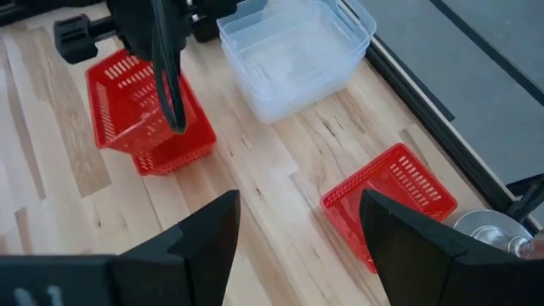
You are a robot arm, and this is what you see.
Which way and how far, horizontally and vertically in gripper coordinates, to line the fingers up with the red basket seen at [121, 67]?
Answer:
left: 23.7 centimeters; up: 3.4 centimeters
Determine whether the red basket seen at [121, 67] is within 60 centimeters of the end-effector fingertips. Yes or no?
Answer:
yes
